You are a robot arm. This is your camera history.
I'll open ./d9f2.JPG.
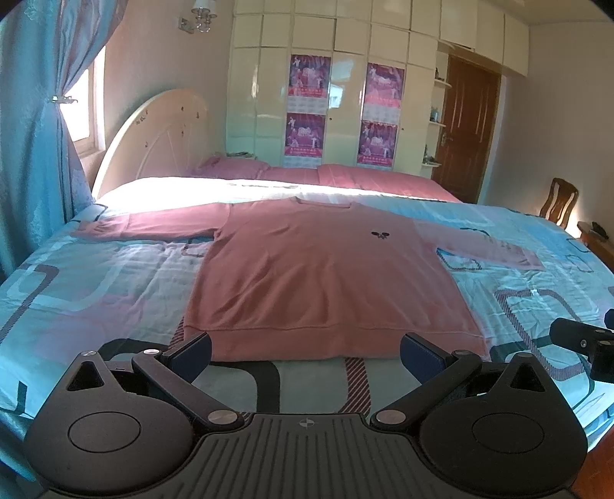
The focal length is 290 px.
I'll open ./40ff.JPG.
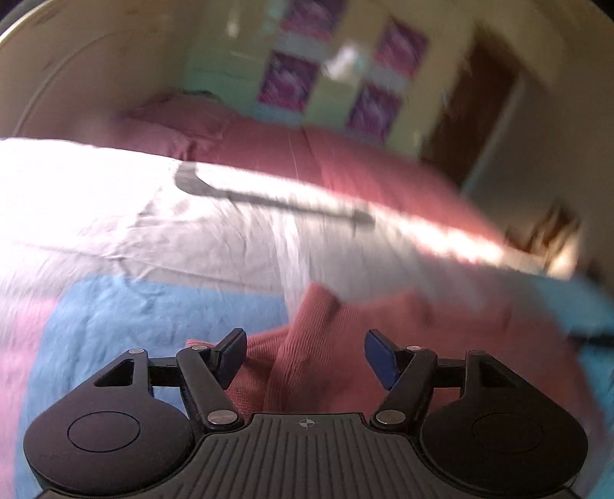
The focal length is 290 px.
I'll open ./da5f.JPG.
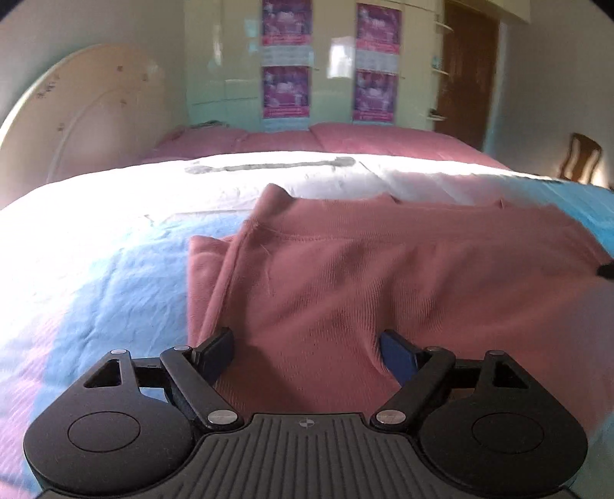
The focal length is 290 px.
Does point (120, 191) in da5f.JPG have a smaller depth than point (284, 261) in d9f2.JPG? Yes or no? Yes
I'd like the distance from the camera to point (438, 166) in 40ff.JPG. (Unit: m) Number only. 2.9
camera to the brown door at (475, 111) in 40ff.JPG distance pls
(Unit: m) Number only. 2.5
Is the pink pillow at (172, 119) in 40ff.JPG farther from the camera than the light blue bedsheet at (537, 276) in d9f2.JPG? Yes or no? Yes
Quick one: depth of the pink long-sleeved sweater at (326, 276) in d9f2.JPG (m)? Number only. 0.5
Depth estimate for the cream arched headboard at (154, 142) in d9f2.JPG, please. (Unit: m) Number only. 1.3
